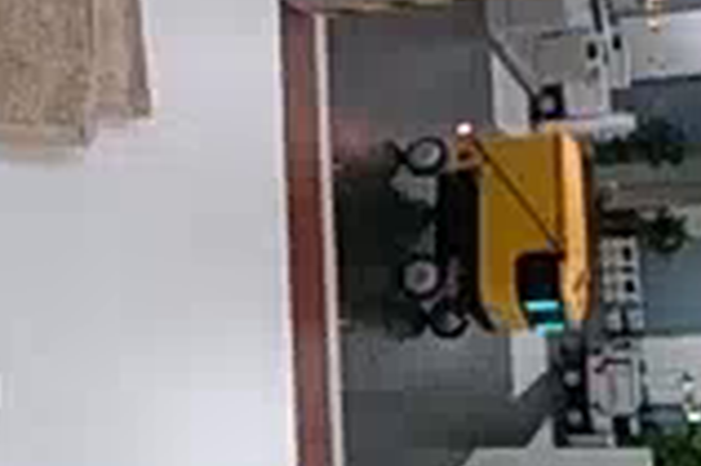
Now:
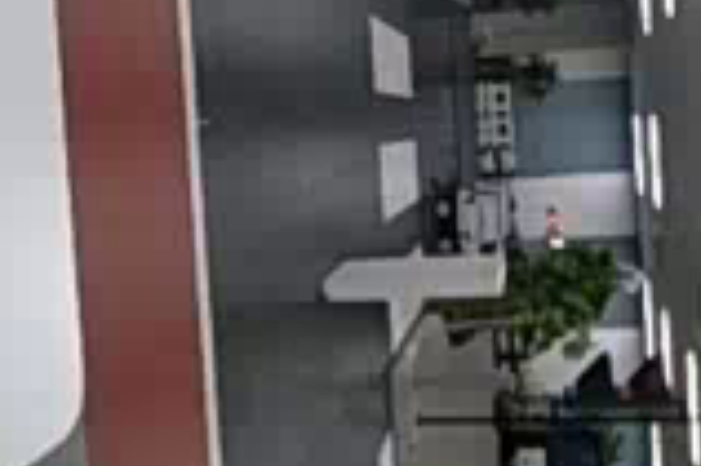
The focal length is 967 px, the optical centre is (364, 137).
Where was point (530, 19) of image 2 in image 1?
[656, 171]
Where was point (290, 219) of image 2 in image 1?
[424, 411]
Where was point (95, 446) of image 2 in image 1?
out of view
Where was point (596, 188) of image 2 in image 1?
out of view
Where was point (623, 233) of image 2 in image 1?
out of view
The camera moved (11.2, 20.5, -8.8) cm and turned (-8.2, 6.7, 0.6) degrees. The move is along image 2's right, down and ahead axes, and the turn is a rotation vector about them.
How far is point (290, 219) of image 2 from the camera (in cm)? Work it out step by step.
In image 1: (424, 411)
Lens distortion: small
With the camera's turn undone = (424, 411) rotated by (8.2, -6.7, -0.6) degrees = (313, 266)
Shift in y = 266 - 219 = 47 px
Pixels from centre = 266 - 137 = 129 px
Depth = (focal length × move down - pixels from centre × move ahead) / shift = (967 × 20.5 - 129 × (-8.8)) / 47 = (19823.5 - (-1135.2)) / 47 = 20958.7 / 47 = 445.9 cm
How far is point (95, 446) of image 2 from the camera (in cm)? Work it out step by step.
In image 1: out of view, so can't triangulate
Depth by eye ≈ 241.9 cm
